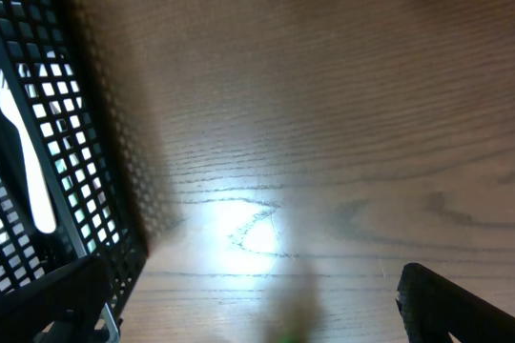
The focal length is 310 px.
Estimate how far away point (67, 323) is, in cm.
7.9
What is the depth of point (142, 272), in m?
0.311
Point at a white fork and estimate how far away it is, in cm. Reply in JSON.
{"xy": [42, 212], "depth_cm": 28.9}
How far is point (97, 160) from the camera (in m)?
0.246
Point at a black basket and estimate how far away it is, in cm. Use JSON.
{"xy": [10, 37], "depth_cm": 17.7}
